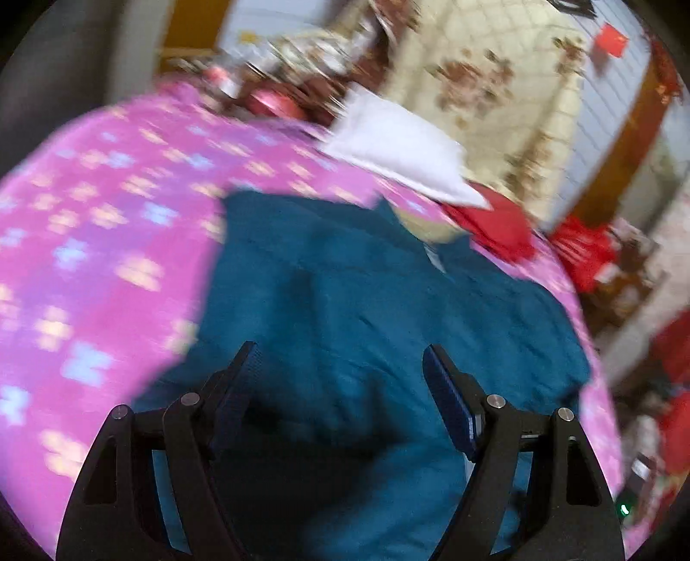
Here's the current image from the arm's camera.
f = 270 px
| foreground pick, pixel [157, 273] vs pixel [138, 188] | pixel [157, 273] |
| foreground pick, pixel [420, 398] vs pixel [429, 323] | pixel [420, 398] |
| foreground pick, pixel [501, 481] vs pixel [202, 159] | pixel [501, 481] |
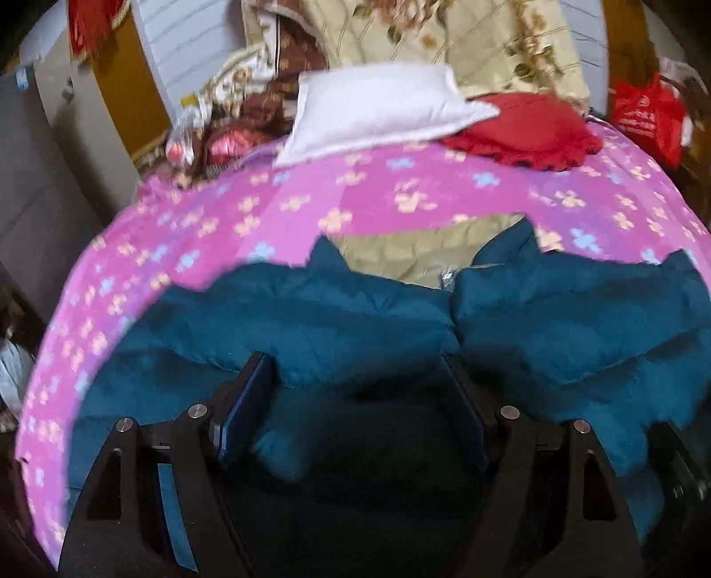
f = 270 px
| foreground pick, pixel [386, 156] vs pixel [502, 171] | pixel [502, 171] |
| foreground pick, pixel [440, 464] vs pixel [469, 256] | pixel [440, 464] |
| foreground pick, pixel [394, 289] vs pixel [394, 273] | pixel [394, 289] |
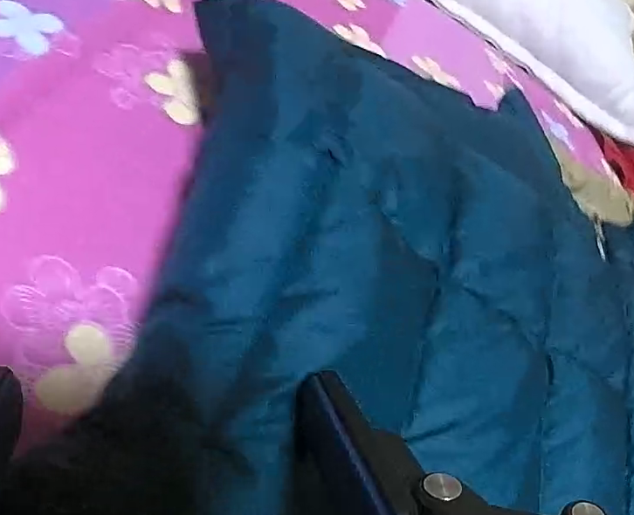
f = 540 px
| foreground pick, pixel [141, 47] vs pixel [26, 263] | pixel [26, 263] |
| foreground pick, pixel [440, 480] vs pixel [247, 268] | pixel [440, 480] |
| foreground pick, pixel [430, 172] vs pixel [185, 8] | pixel [430, 172] |
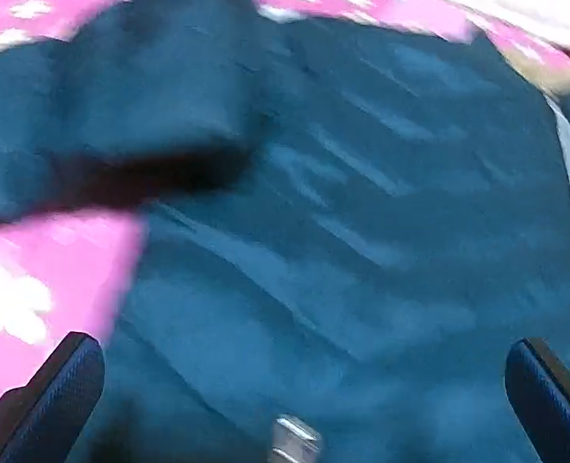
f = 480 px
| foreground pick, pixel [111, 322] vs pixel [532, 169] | pixel [111, 322] |
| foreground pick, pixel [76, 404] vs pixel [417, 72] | pixel [76, 404] |
